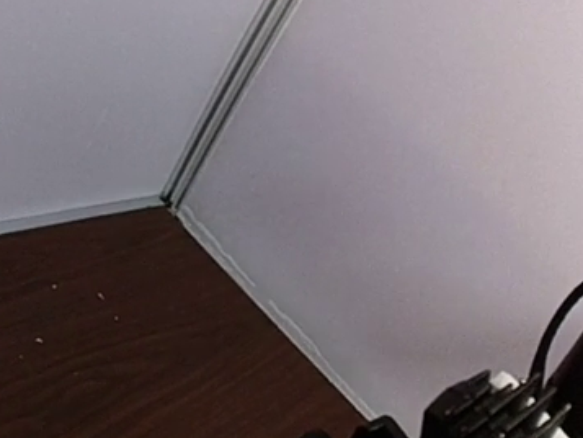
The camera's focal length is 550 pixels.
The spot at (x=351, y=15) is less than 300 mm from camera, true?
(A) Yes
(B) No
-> B
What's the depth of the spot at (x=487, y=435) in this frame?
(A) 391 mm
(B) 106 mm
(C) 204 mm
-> B
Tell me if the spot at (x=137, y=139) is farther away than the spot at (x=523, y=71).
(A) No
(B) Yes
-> B
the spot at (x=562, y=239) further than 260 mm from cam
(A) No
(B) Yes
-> B
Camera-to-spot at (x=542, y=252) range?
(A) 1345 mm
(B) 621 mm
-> B
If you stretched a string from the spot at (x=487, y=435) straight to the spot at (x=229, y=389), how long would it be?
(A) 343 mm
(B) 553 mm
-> B
